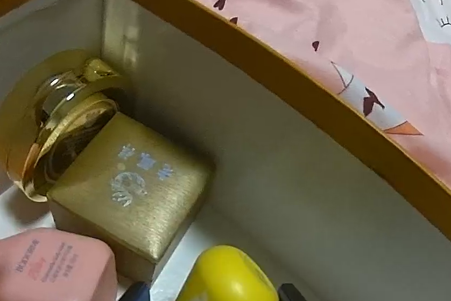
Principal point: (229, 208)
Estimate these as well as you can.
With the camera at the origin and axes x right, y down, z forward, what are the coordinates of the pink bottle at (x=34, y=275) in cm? (-7.1, 3.0, 14.5)
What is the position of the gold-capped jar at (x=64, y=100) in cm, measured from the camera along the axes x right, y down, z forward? (-6.7, -4.3, 16.6)
